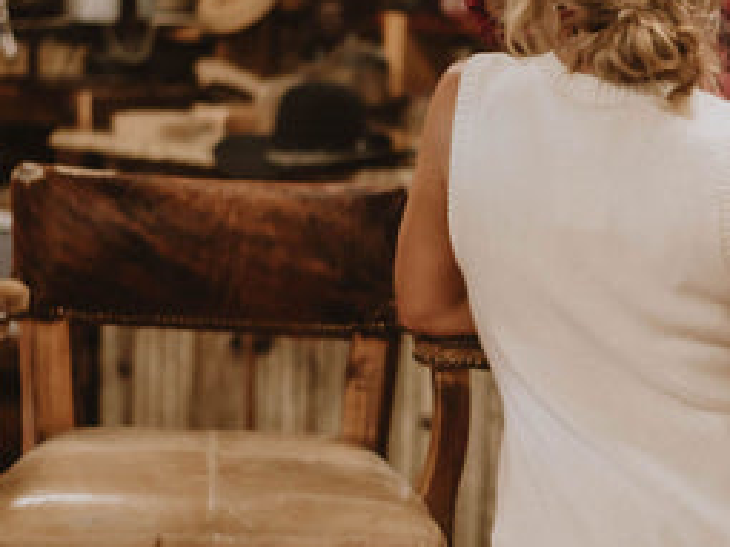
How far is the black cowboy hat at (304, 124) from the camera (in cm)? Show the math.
Edge pixels: (214, 151), (390, 138)
True size ≈ 32.3 cm
Size in the image = √((390 − 214)² + (151 − 138)²) = 176 px
Focal length ≈ 2150 px
Depth = focal length × true size ÷ size in the image = 2150 × 32.3 ÷ 176 = 394.6 cm
